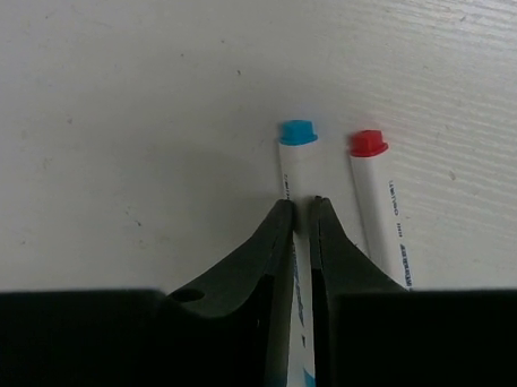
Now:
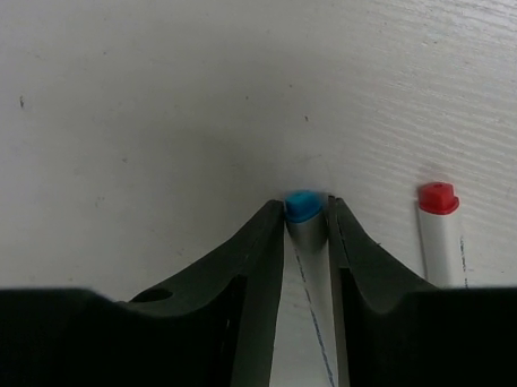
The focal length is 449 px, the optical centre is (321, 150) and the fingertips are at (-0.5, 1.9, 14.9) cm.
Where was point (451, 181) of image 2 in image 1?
[381, 128]
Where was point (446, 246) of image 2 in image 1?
[374, 188]
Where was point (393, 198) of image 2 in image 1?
[325, 147]
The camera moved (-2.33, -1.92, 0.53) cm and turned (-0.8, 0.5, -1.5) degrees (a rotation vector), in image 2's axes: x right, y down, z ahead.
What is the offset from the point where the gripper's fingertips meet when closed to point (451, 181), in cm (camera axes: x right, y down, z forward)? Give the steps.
In image 1: (381, 128)
Lens distortion: small
Without the rotation = (381, 128) rotated by (0.8, -0.5, 1.5) degrees = (378, 123)
Parallax in x = 378 - 451 = -73 px
Pixels from centre = 378 - 321 = 57 px
Depth = (focal length * move right - pixels from centre * move ahead) / parallax = (449 * (-2.33) - 57 * 0.53) / (-73) = (-1046.17 - 30.21) / (-73) = -1076.38 / (-73) = 14.7 cm
Right of the camera = (x - centre x) * depth / focal length = (451 - 321) * 14.7 / 449 = 4.3 cm
Down from the camera = (y - centre y) * depth / focal length = (181 - 150) * 14.7 / 449 = 1.0 cm
From the fingertips = (right, down, depth) - fingertips = (4.3, 1.0, 14.7) - (-0.5, 1.9, 14.9) = (4.8, -0.9, -0.2) cm
Is that point where the fingertips would close? maybe
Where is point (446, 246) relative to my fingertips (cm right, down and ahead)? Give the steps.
In image 1: (374, 188)
Lens distortion: small
Without the rotation = (374, 188) rotated by (0.8, -0.5, 1.5) degrees = (369, 183)
Parallax in x = 369 - 446 = -77 px
Pixels from centre = 369 - 321 = 48 px
Depth = (focal length * move right - pixels from centre * move ahead) / parallax = (449 * (-2.33) - 48 * 0.53) / (-77) = (-1046.17 - 25.44) / (-77) = -1071.61 / (-77) = 13.9 cm
Right of the camera = (x - centre x) * depth / focal length = (446 - 321) * 13.9 / 449 = 3.9 cm
Down from the camera = (y - centre y) * depth / focal length = (246 - 150) * 13.9 / 449 = 3.0 cm
From the fingertips = (right, down, depth) - fingertips = (3.9, 3.0, 13.9) - (-0.5, 1.9, 14.9) = (4.4, 1.1, -1.0) cm
Is that point where the fingertips would close? maybe
